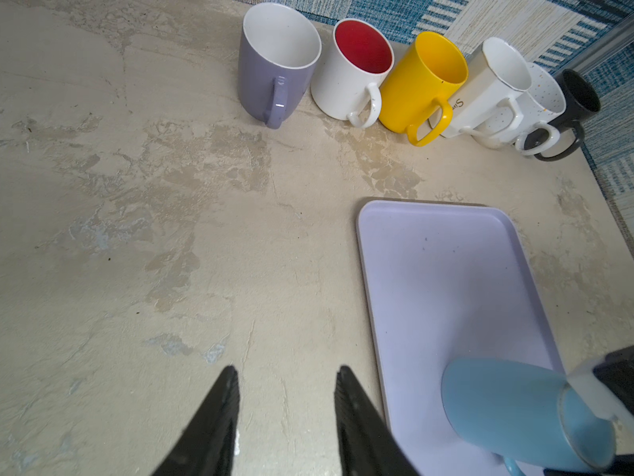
**What depth would a depth sensor at the camera report for point (379, 221)?**
14.0 inches.

**From the camera, how far is point (490, 446)?**
11.2 inches.

**Work out how far point (470, 230) is from the camera's viewpoint.**
16.2 inches.

**Does point (461, 370) sit beyond the 20 inches mark from the camera? Yes or no?**
No.

**For this image, is point (392, 154) less than 10 inches away from the camera? Yes or no?**
No.

